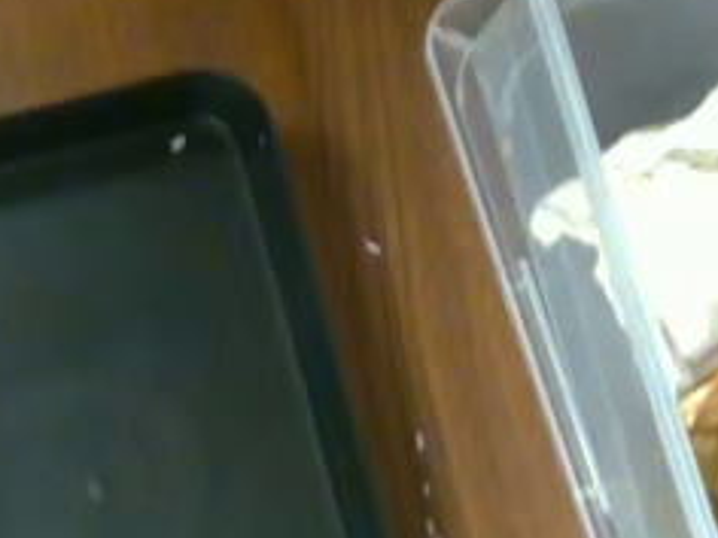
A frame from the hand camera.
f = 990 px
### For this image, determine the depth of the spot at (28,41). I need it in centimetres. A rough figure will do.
37 centimetres.

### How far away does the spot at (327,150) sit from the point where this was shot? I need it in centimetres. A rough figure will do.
39 centimetres.

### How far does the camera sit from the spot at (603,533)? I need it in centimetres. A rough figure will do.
40 centimetres.

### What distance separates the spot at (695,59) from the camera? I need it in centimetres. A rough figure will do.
42 centimetres.

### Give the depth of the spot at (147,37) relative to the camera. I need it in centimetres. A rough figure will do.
38 centimetres.

